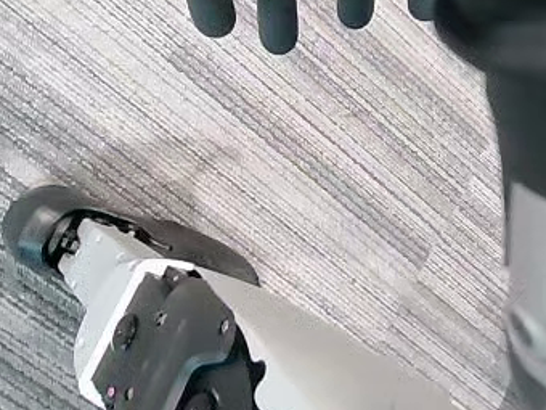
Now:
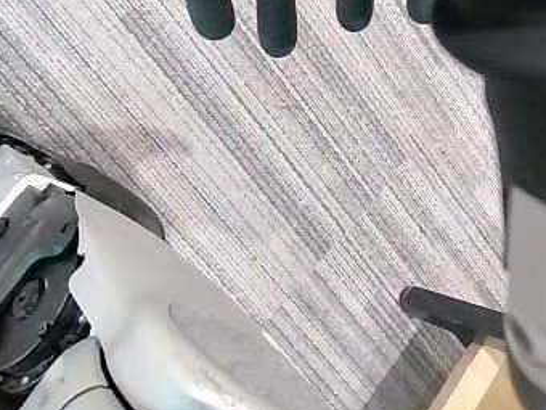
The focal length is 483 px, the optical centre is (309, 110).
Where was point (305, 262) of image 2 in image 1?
[407, 274]
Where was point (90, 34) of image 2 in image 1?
[141, 82]
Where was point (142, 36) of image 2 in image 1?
[192, 72]
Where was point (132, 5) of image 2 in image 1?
[176, 42]
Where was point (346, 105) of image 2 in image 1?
[412, 98]
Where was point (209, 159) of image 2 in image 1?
[286, 186]
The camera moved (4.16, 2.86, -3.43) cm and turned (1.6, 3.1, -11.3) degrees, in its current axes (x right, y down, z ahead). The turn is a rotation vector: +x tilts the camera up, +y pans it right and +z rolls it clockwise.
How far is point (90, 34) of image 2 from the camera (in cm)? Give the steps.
Match in image 1: (141, 82)
Lens distortion: small
Without the rotation = (141, 82) rotated by (-1.6, -3.1, 11.3) degrees = (119, 59)
Disparity in x = 119 - 90 = 29 px
Pixels from centre = 119 - 309 = -190 px
Depth = (focal length * move right - pixels from centre * move ahead) / disparity = (483 * 4.16 - (-190) * (-3.43)) / 29 = (2009.28 - 651.7) / 29 = 1357.58 / 29 = 46.8 cm
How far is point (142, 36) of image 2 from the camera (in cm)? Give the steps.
Match in image 1: (192, 72)
Lens distortion: small
Without the rotation = (192, 72) rotated by (-1.6, -3.1, 11.3) degrees = (173, 60)
Disparity in x = 173 - 142 = 31 px
Pixels from centre = 173 - 309 = -136 px
Depth = (focal length * move right - pixels from centre * move ahead) / disparity = (483 * 4.16 - (-136) * (-3.43)) / 31 = (2009.28 - 466.48) / 31 = 1542.8 / 31 = 49.8 cm
